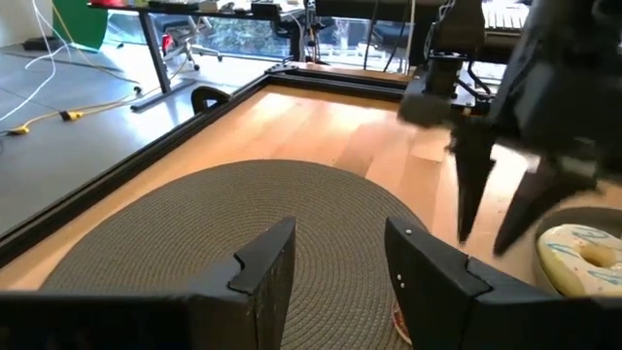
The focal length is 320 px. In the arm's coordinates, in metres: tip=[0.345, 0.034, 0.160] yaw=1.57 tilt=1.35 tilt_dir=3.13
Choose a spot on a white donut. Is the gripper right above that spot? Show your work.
White donut: at (583, 255)
Going straight down, the gripper lands: below the image
Offset right in the image ≈ 0.235 m
Offset up in the image ≈ 0.115 m
Image right, in the arm's axes = (cos(yaw), sin(yaw)) = (cos(1.57), sin(1.57)) = (0.001, 1.000)
Image up, in the arm's axes = (-sin(yaw), cos(yaw)) = (-1.000, 0.001)
Move = offset right × image right + offset up × image up = 0.235 × (0.001, 1.000) + 0.115 × (-1.000, 0.001) = (-0.115, 0.235) m
Goal = tip + move = (0.345, 0.034) + (-0.115, 0.235) = (0.230, 0.269) m
Distance to move = √((-0.115)² + 0.235²) = 0.262 m
Lined up (within 0.02 m)? 0.262 ≥ 0.02, so no
